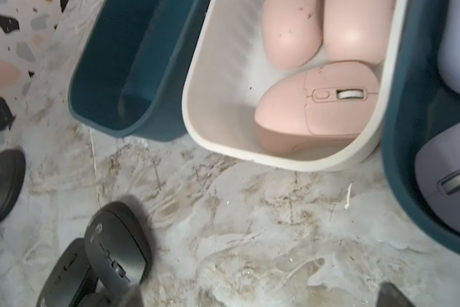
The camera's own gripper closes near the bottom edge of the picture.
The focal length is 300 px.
1. From the wrist camera view, how far is the black mouse at 115,240 from the fingertips?
a: 11.7 cm b: 25.6 cm c: 55.7 cm d: 5.4 cm
b
2. From the wrist camera view, how far is the pink mice at 316,109 from the fingertips?
a: 9.6 cm b: 21.8 cm c: 14.4 cm
c
